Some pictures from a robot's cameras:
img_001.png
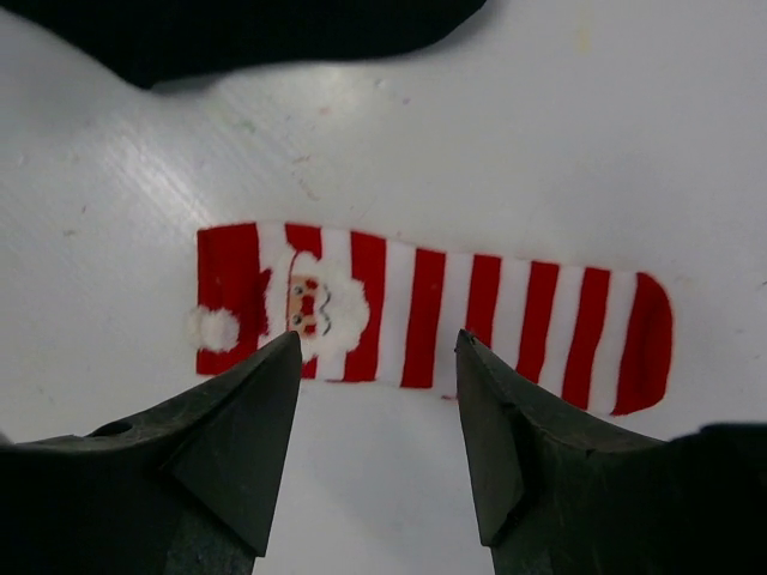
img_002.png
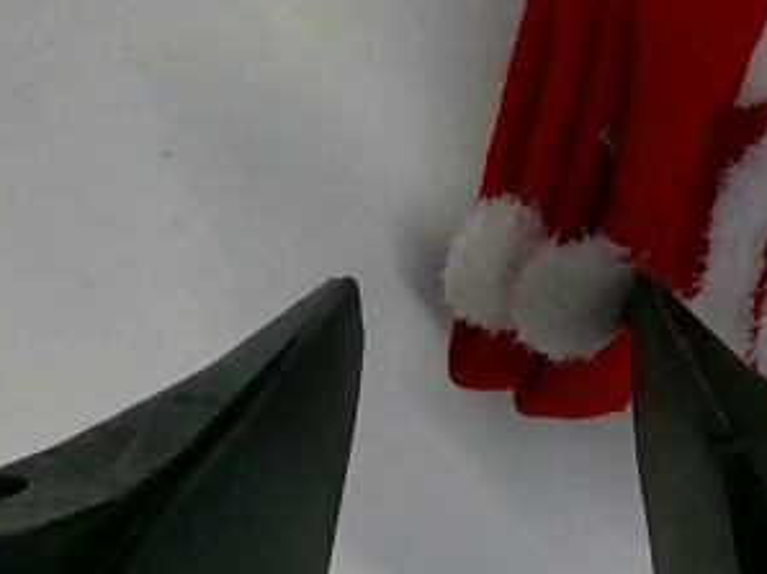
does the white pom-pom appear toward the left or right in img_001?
left
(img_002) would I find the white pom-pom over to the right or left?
right
